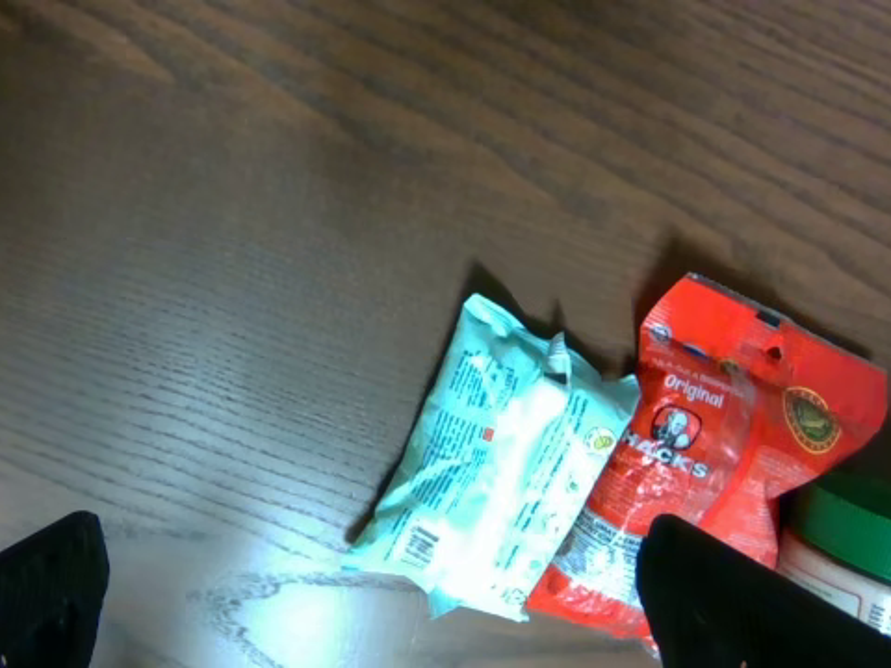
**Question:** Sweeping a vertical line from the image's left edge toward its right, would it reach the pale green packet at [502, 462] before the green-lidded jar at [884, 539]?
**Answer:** Yes.

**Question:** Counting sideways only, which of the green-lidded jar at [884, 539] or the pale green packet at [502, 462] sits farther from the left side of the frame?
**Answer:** The green-lidded jar.

